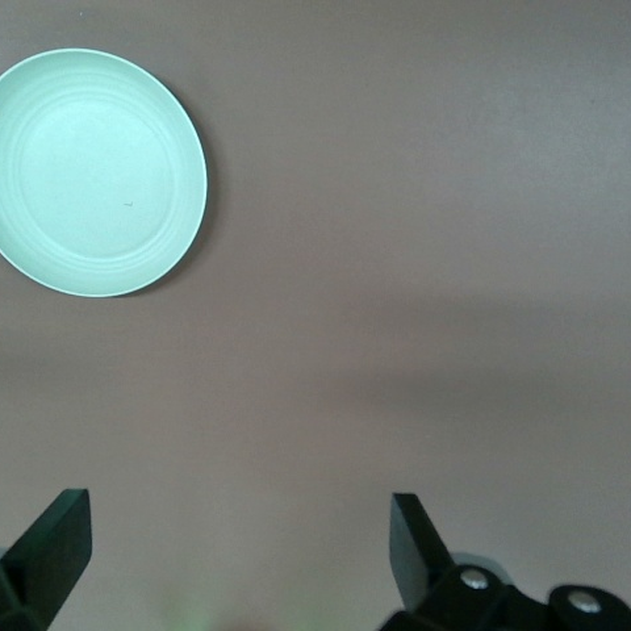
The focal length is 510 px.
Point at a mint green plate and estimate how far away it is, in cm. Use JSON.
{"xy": [84, 164], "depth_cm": 49.3}
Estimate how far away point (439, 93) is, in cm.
48.6
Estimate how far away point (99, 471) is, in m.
0.58
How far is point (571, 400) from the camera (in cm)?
57.1
